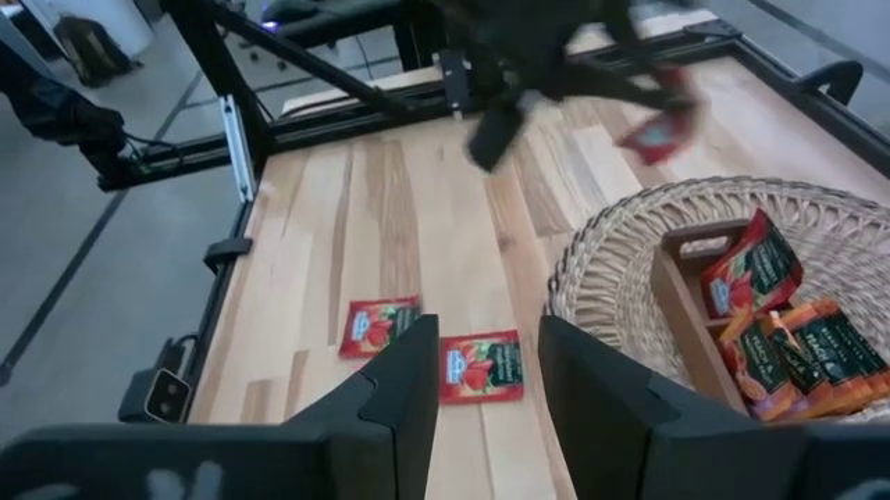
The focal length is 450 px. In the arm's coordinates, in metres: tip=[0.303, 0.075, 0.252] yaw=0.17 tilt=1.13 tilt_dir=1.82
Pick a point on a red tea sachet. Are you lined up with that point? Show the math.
Red tea sachet: at (480, 361)
Spot straight below the gripper: below the image
Gap right in the image ≈ -0.024 m
Gap up in the image ≈ 0.143 m
Image right, in the arm's axes = (cos(yaw), sin(yaw)) = (cos(0.17), sin(0.17)) = (0.986, 0.169)
Image up, in the arm's axes = (-sin(yaw), cos(yaw)) = (-0.169, 0.986)
Move = gap right × image right + gap up × image up = -0.024 × (0.986, 0.169) + 0.143 × (-0.169, 0.986) = (-0.048, 0.137) m
Target = tip + move = (0.303, 0.075) + (-0.048, 0.137) = (0.255, 0.212) m
Length of the move = √((-0.048)² + 0.137²) = 0.145 m
Lined up (within 0.02 m)? 0.145 ≥ 0.02, so no
